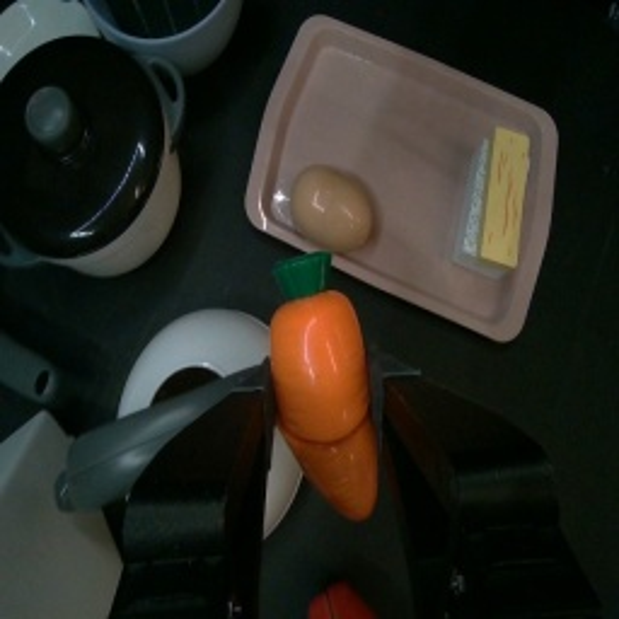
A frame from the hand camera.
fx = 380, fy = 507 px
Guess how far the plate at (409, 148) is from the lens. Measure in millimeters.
310 millimeters
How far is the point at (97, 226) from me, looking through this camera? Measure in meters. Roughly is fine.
0.21 meters
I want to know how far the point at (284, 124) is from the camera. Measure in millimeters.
308 millimeters
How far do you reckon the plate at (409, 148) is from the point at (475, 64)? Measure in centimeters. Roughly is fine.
9 centimeters
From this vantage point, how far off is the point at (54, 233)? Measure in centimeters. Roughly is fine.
21 centimeters
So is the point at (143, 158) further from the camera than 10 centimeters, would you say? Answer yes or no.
yes
